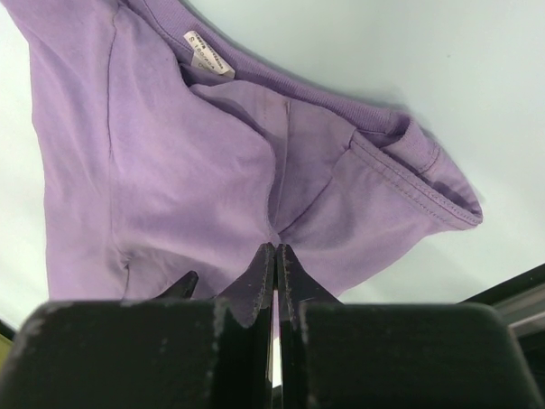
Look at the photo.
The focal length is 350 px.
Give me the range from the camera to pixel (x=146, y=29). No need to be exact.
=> The camera is 7 in from pixel (x=146, y=29).
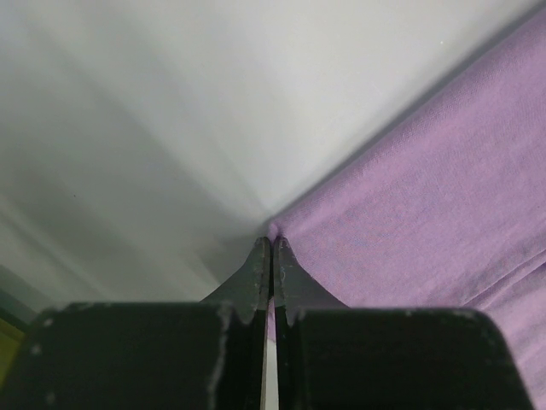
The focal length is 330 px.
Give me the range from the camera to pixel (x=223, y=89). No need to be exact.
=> The camera is 5 in from pixel (x=223, y=89).
